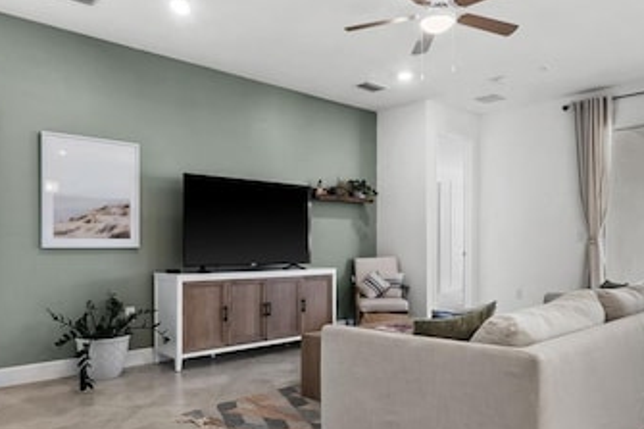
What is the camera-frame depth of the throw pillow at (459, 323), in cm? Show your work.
Edge pixels: (412, 329), (495, 311)
True span across the view ≈ 37.1 cm
Apparent span = √((495 − 412)² + (329 − 311)²) = 85 px
Focal length ≈ 510 px
Depth = focal length × true span ÷ apparent span = 510 × 37.1 ÷ 85 = 222.6 cm
